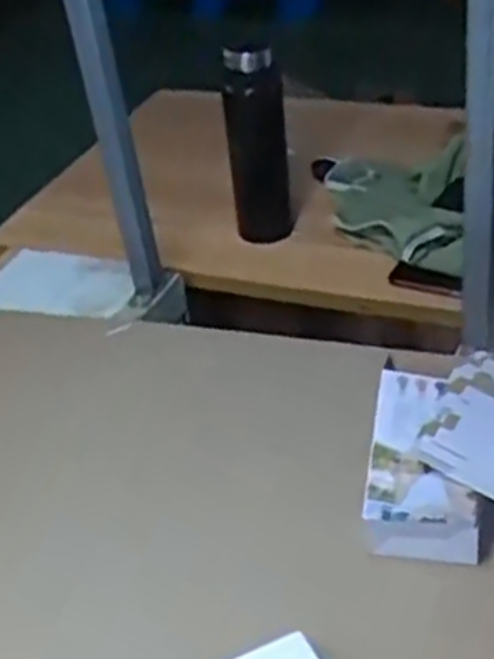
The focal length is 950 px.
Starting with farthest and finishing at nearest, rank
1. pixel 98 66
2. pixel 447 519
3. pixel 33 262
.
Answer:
1. pixel 33 262
2. pixel 98 66
3. pixel 447 519

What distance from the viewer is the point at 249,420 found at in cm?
115.9

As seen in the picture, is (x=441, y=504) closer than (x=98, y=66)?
Yes

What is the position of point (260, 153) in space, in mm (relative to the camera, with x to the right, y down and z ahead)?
(18, -231, 1292)

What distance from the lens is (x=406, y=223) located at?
126.0 centimetres

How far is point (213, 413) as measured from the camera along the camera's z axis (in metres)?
1.169

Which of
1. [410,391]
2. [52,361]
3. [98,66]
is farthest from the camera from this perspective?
[52,361]

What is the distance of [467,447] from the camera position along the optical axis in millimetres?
827

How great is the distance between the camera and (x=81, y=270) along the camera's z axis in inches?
51.70

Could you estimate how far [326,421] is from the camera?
3.708 feet

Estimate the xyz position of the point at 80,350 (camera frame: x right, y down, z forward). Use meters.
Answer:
(-0.209, 0.027, 1.188)

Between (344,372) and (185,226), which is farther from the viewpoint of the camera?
(185,226)

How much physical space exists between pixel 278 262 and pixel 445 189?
253mm

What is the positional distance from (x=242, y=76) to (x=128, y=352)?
370 millimetres

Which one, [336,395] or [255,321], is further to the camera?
[255,321]

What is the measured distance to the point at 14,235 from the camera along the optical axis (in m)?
1.465

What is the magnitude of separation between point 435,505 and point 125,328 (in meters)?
0.502

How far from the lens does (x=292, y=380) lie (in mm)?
1122

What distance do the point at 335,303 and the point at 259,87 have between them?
285mm

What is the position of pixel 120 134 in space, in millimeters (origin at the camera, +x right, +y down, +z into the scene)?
(-147, -225, 1131)

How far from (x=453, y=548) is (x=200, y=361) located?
0.445m

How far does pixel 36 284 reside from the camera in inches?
52.39

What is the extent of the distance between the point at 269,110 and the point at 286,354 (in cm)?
33.9
